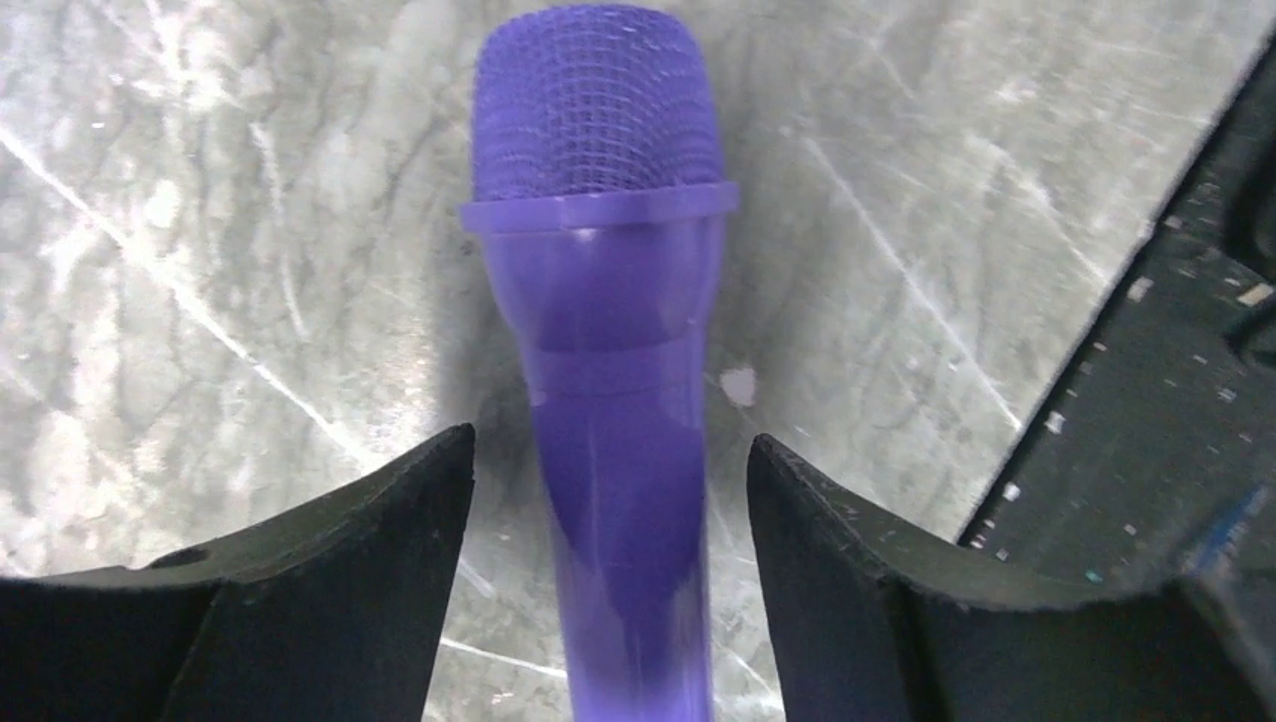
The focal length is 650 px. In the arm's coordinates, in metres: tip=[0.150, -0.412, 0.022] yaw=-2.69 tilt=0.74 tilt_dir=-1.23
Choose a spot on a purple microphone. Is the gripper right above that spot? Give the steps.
Purple microphone: at (604, 196)
Where the gripper would land: (609, 441)
Offset right in the image ≈ -0.004 m
Offset up in the image ≈ 0.050 m
Image right, in the arm's axes = (cos(yaw), sin(yaw)) = (cos(-2.69), sin(-2.69)) = (-0.900, -0.436)
Image up, in the arm's axes = (-sin(yaw), cos(yaw)) = (0.436, -0.900)
Move = offset right × image right + offset up × image up = -0.004 × (-0.900, -0.436) + 0.050 × (0.436, -0.900) = (0.025, -0.043) m
New position = tip + move = (0.150, -0.412) + (0.025, -0.043) = (0.175, -0.455) m
Length of the move = √(0.025² + (-0.043)²) = 0.050 m
Lined up (within 0.02 m)? 0.050 ≥ 0.02, so no
